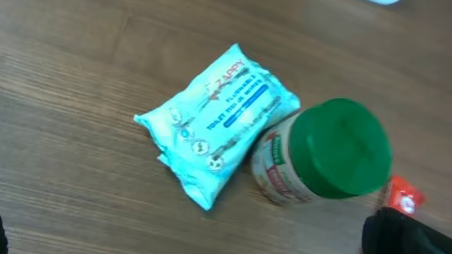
the small green-lidded jar at (321, 156) width across = 2.3 inches
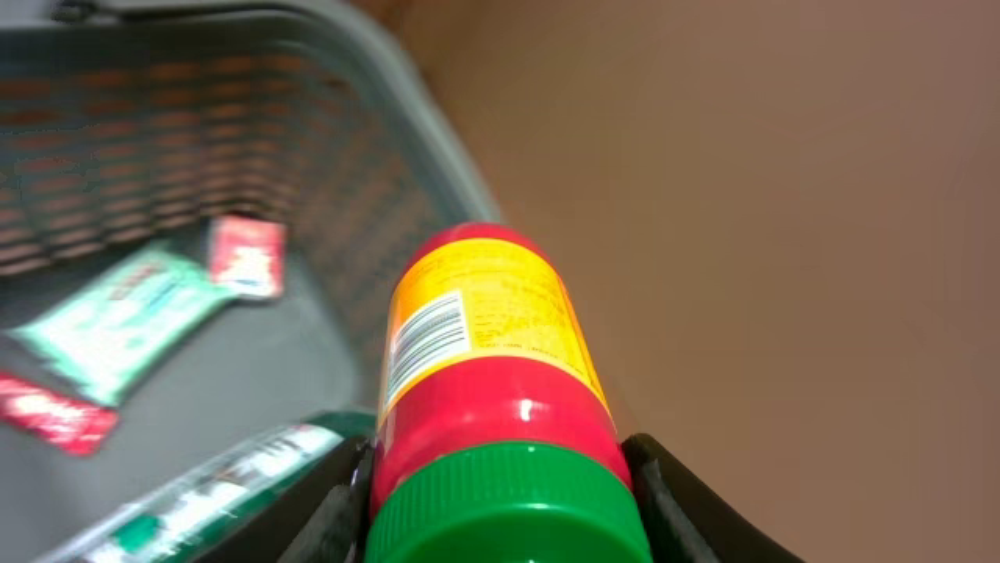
the pale green packet width across = 3.1 inches
